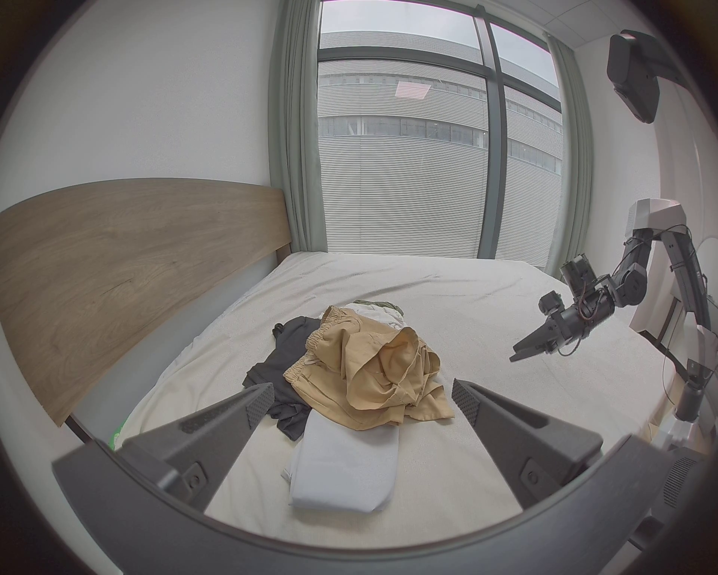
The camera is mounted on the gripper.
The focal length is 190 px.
Q1. What distance separates the spot at (x=237, y=218) from the camera?
A1. ~0.750 meters

Q2. Give me the depth of the spot at (x=361, y=436).
A2. ~0.271 meters

Q3. Along the viewing direction, how far away is the spot at (x=359, y=203)?
A3. ~1.428 meters

Q4. I want the one farther from the camera, the spot at (x=441, y=213) or the spot at (x=292, y=317).
A4. The spot at (x=441, y=213)

Q5. is the spot at (x=337, y=260) closer than 0.7 meters to the camera
Reply YES or NO.
A5. NO

Q6. Estimate the camera's range to the spot at (x=201, y=146).
A6. ~0.519 meters

Q7. How far is it from the spot at (x=361, y=436) over to the spot at (x=441, y=213)?
A7. ~1.595 meters

